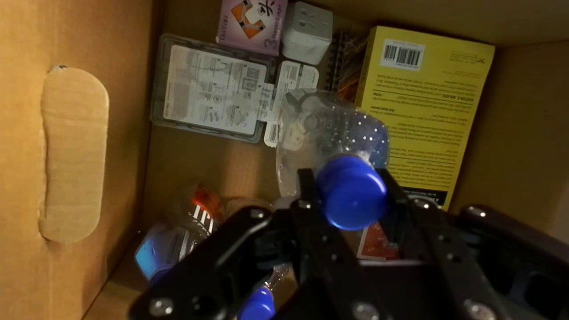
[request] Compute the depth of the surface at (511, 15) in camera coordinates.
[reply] ~26.1 centimetres
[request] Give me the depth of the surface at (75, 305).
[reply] ~25.4 centimetres
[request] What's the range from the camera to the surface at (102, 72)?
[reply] ~23.3 centimetres
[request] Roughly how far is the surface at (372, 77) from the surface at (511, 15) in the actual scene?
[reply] ~13.1 centimetres
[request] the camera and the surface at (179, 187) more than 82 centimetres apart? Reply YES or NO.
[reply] NO
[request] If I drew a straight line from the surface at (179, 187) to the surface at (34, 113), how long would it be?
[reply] ~24.5 centimetres
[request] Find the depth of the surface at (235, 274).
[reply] ~10.0 centimetres
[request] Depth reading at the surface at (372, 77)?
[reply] ~35.6 centimetres
